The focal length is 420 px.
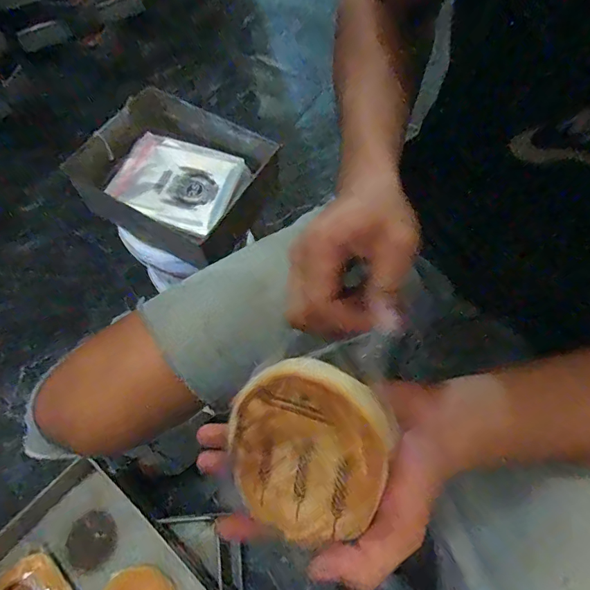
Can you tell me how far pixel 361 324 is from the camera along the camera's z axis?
262mm

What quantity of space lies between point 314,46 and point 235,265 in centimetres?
33.8

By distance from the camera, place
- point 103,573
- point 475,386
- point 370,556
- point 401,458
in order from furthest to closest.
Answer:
point 103,573 > point 475,386 > point 401,458 > point 370,556

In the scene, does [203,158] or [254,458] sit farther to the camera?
[203,158]

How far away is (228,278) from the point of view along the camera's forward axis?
0.424m

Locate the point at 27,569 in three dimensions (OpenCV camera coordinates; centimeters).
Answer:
(-37.3, 38.2, 58.1)

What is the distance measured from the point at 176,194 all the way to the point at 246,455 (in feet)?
1.618

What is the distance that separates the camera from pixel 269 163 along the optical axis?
0.618m

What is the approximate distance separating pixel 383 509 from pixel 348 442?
0.042 meters

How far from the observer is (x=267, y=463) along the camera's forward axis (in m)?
0.252

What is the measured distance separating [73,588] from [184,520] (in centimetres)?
16.8

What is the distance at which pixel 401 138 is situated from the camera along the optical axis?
34.3cm

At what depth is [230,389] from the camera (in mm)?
400

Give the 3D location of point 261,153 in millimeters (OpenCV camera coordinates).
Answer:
(-53, -224, 659)

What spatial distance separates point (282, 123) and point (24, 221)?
1.681 ft

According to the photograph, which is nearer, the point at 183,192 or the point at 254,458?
the point at 254,458

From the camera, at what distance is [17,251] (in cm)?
79.7

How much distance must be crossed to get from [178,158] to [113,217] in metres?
0.289

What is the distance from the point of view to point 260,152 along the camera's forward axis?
2.157 feet

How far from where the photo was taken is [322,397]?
0.805ft

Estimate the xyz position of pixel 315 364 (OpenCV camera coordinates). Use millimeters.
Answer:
(12, 42, 253)

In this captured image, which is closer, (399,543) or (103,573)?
(399,543)

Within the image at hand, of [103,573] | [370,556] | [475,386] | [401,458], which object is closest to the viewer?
[370,556]
